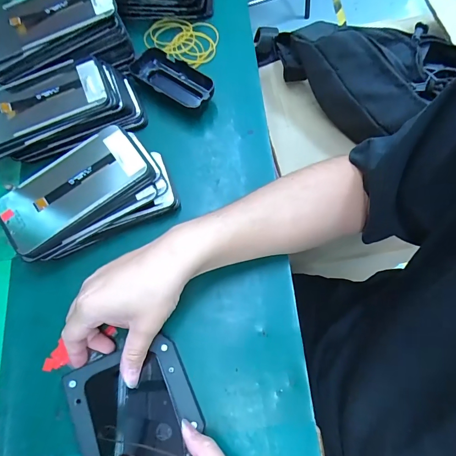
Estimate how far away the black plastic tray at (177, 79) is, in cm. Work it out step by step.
Edge pixels: (136, 59), (210, 100)
Actual span ≈ 10.8 cm
Apparent span = sqrt((210 - 136)^2 + (100 - 59)^2) = 85 px
Focal length ≈ 340 px
Distance = focal length * actual span / apparent span = 340 * 10.8 / 85 = 43.2 cm
